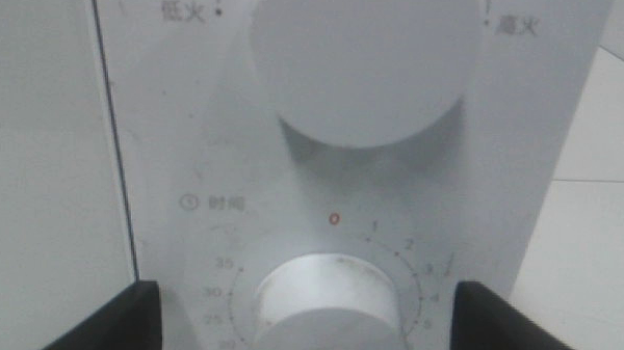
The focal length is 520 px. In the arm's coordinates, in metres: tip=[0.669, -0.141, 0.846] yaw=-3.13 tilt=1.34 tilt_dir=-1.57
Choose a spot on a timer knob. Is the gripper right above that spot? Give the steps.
Timer knob: pixel (330, 316)
Where the gripper would land: (310, 315)
Offset right in the picture ≈ 0.004 m
Offset up in the picture ≈ -0.004 m
Picture right, in the arm's axes = (cos(yaw), sin(yaw)) = (cos(-3.13), sin(-3.13)) = (-1.000, -0.012)
Picture up, in the arm's axes = (-sin(yaw), cos(yaw)) = (0.012, -1.000)
Move = offset right × picture right + offset up × picture up = 0.004 × (-1.000, -0.012) + (-0.004) × (0.012, -1.000) = (-0.004, 0.004) m
New position = tip + move = (0.669, -0.141) + (-0.004, 0.004) = (0.665, -0.137) m
Length of the move = √((-0.004)² + 0.004²) = 0.006 m
Lined up (within 0.02 m)? 0.006 < 0.02, so yes
